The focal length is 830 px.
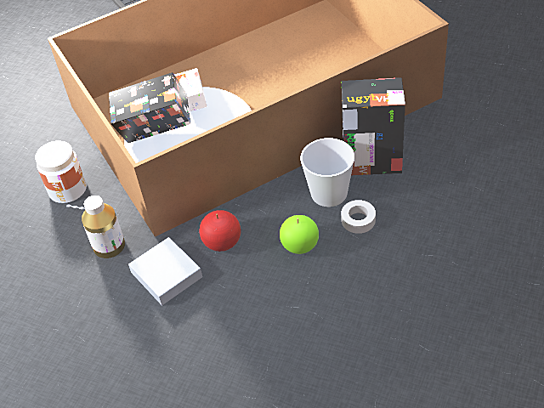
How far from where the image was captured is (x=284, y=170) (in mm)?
1465

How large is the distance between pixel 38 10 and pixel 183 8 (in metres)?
0.441

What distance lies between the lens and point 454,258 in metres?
1.319

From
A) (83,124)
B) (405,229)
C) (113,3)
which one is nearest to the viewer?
(405,229)

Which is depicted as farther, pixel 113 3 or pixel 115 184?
pixel 113 3

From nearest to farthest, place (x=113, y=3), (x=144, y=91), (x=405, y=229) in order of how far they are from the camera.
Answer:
(x=405, y=229) < (x=144, y=91) < (x=113, y=3)

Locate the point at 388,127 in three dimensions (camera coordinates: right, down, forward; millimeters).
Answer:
(192, -125, 1368)

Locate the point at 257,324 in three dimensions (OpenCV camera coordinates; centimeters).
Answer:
(-2.1, 18.4, 126.8)

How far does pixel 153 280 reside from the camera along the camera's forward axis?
1309 millimetres

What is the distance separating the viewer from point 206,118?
1.575 meters

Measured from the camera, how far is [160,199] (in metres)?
1.349

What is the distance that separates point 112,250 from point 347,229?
0.389 metres

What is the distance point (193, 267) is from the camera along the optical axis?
132.0 cm

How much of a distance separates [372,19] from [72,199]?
0.687m

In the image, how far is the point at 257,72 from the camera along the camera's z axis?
1657 millimetres

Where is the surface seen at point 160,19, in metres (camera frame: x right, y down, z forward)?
(-0.217, -0.359, 1.609)

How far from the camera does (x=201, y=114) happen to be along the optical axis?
5.197 ft

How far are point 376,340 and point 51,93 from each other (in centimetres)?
85.9

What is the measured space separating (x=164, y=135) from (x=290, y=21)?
0.407 m

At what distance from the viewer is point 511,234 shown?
4.403 ft

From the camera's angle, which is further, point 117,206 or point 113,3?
point 113,3

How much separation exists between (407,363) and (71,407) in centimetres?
49.1

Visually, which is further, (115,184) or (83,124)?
(83,124)
